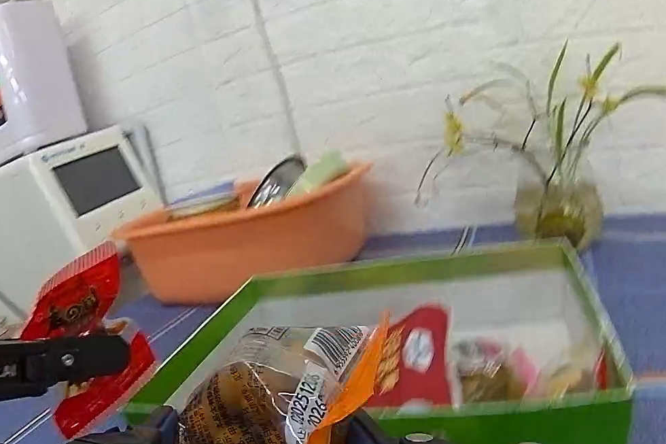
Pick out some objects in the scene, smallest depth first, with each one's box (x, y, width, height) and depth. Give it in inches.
- red snack package: [369, 305, 82, 103]; 11.2 in
- glass vase: [514, 160, 89, 91]; 18.8 in
- yellow flower: [444, 109, 20, 45]; 21.9 in
- metal bowl: [247, 155, 59, 53]; 22.4 in
- orange plastic basin: [113, 163, 257, 141]; 23.5 in

